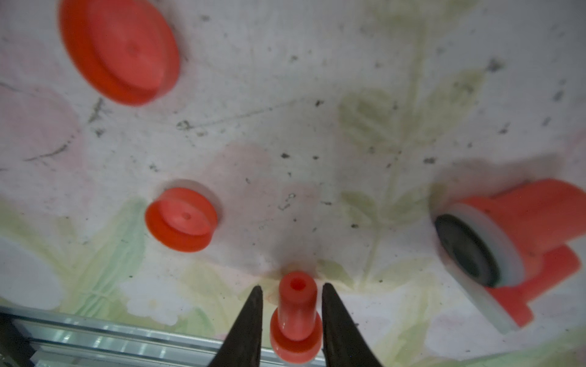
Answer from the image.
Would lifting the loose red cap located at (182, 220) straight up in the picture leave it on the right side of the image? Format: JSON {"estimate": "no"}
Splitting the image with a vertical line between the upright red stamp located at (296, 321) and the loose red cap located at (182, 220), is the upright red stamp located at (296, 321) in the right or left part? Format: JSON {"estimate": "right"}
